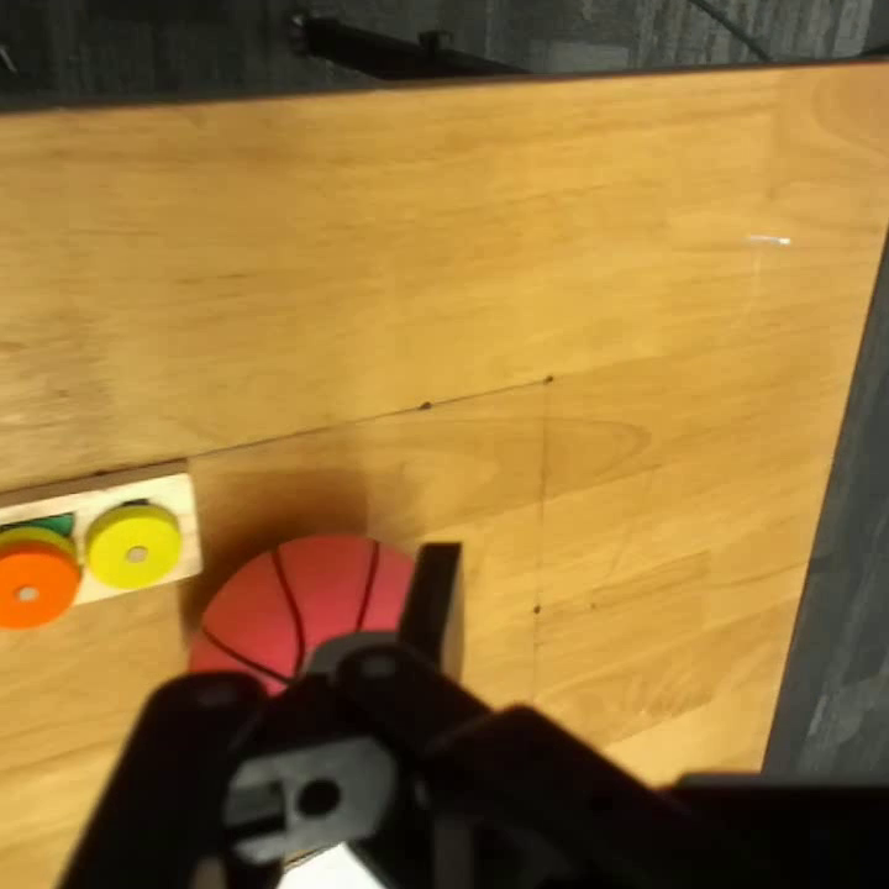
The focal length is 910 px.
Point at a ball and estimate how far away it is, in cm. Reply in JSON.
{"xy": [303, 604], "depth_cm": 36.4}
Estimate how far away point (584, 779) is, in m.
0.088
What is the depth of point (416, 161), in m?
0.380
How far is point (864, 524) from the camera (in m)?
2.264
